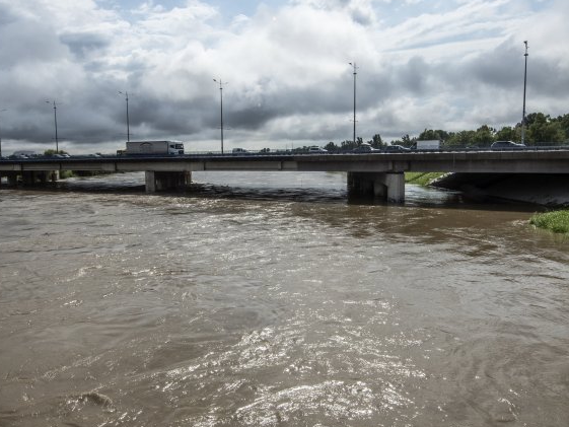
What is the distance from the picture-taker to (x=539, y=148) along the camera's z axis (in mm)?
52959

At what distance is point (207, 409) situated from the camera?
389 inches

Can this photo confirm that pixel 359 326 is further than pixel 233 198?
No

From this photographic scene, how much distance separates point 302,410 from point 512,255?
2198 centimetres

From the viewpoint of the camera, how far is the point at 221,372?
11592mm

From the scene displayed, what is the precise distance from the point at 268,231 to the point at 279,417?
87.5ft

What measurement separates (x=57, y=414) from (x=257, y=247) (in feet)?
65.2

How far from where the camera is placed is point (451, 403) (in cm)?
1056

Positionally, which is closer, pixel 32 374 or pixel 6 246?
pixel 32 374

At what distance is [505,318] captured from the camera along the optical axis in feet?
53.7

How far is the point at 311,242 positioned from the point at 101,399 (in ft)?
72.0

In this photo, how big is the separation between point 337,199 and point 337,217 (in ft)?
67.0

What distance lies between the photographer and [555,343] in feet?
46.8

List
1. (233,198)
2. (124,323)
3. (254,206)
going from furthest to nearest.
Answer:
(233,198)
(254,206)
(124,323)

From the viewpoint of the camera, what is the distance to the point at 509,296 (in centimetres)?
1918

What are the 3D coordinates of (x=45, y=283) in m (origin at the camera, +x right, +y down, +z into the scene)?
(-10.43, 3.05, 19.55)

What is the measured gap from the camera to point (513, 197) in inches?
2401

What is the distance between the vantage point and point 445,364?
12513mm

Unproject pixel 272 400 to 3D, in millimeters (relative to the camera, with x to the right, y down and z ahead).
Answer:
(-282, 4162, 10367)

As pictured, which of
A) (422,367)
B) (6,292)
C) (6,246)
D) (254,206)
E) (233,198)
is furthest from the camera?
(233,198)

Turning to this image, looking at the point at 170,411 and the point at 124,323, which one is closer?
the point at 170,411

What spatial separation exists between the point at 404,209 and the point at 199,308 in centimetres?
4044

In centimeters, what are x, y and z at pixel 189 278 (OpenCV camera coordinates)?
(-432, 294, 2080)
